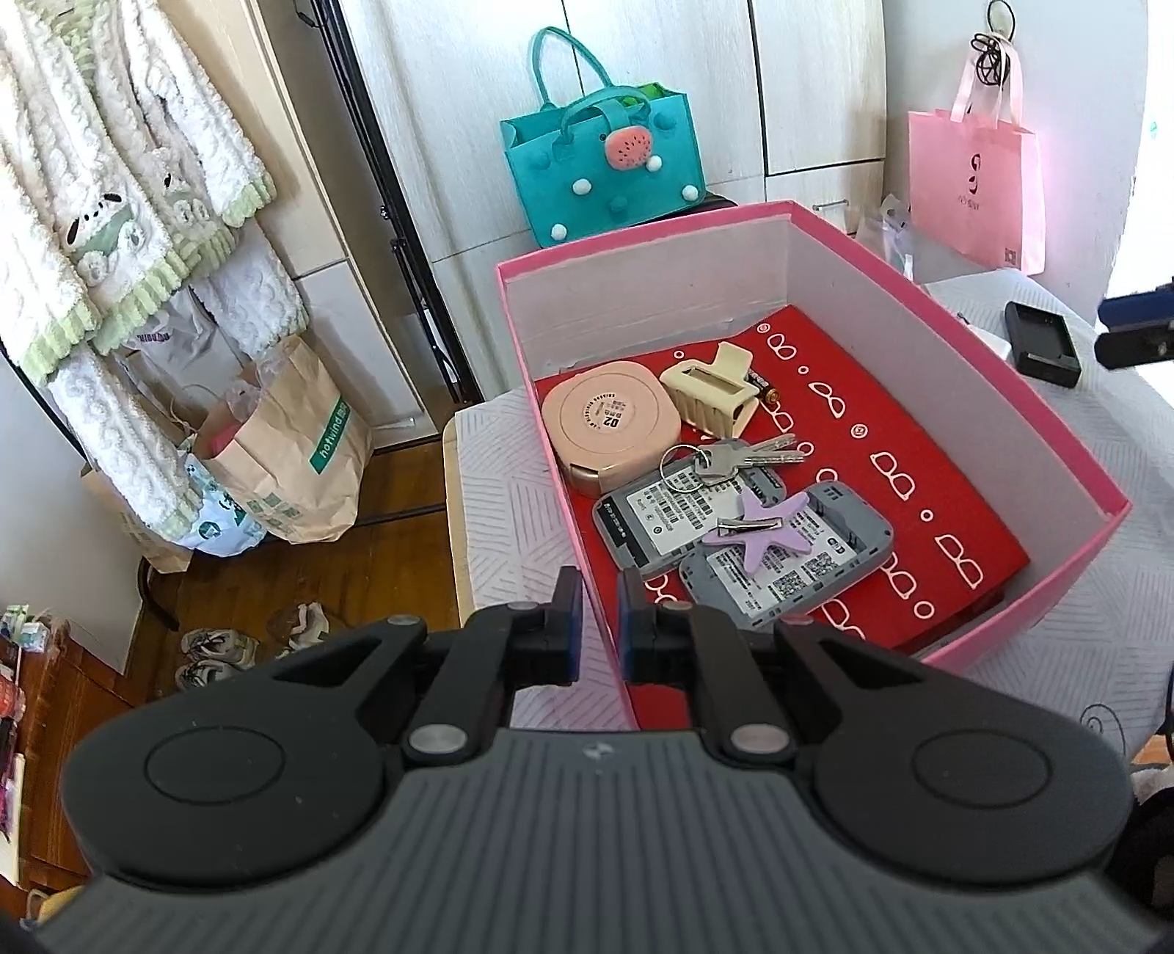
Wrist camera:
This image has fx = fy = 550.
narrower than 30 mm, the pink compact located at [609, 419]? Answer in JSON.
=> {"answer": false}
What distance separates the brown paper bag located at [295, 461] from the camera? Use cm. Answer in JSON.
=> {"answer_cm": 90.7}
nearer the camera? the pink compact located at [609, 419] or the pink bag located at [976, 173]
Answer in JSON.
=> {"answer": "pink compact"}
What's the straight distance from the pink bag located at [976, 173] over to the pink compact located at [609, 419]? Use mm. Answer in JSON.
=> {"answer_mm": 935}
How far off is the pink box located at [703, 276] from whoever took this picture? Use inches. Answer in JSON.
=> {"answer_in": 14.0}
